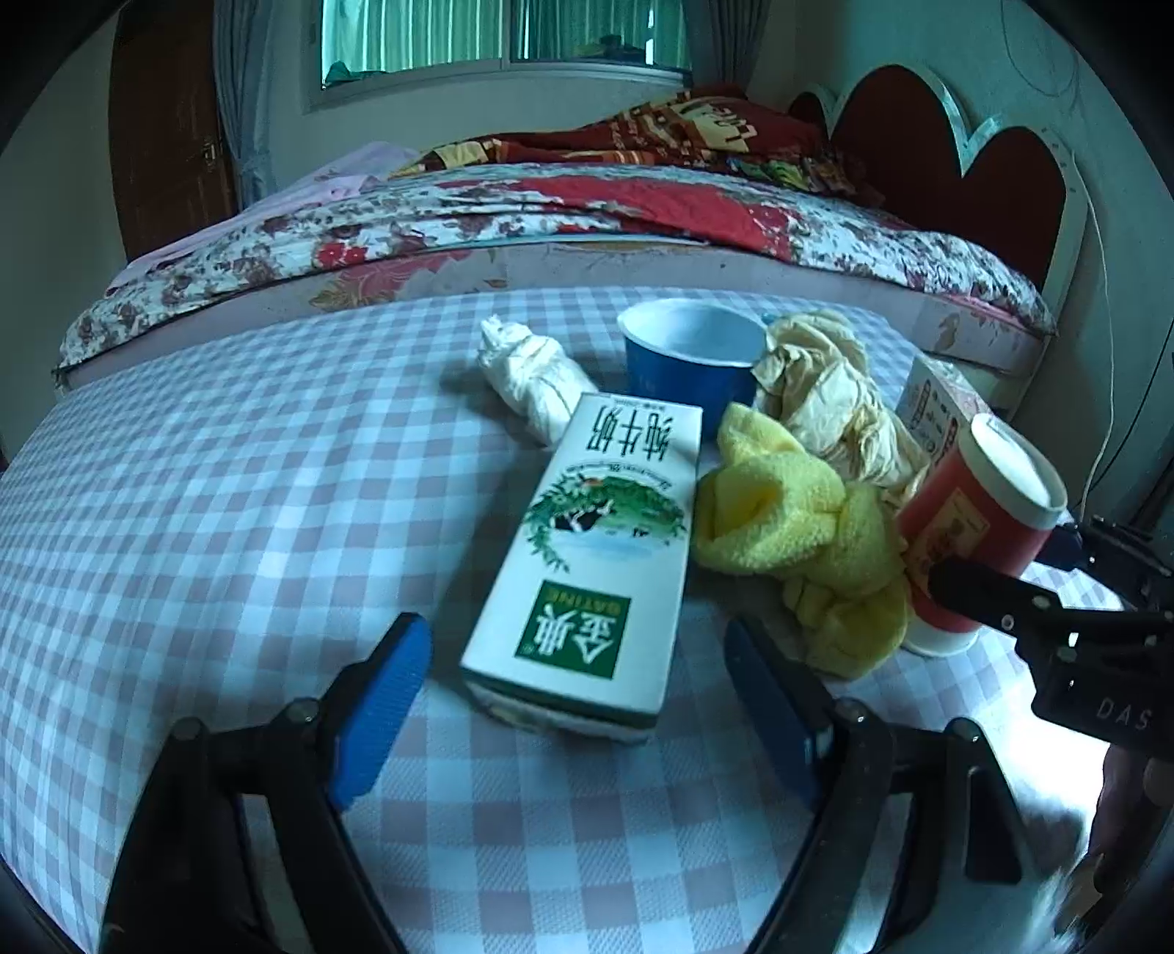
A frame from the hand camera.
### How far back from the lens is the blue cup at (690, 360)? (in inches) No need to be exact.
7 inches

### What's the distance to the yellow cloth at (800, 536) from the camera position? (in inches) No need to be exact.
5 inches

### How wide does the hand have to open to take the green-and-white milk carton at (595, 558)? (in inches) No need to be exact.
2 inches

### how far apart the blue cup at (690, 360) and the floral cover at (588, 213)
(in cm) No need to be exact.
32 centimeters

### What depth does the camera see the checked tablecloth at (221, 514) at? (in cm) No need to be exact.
18 centimeters

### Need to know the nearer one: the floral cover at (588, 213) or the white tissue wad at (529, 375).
the white tissue wad

